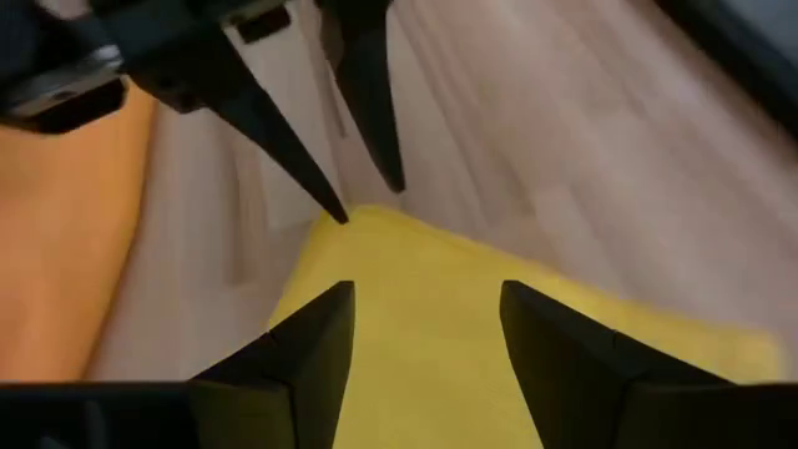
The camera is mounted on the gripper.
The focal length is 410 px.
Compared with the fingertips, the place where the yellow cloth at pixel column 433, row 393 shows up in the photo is lower.
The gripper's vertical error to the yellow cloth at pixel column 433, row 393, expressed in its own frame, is 7.0 centimetres down.
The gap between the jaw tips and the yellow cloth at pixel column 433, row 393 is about 8.0 centimetres.
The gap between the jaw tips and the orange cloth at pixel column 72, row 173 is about 22.5 centimetres.
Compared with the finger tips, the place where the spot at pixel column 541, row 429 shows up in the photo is lower.
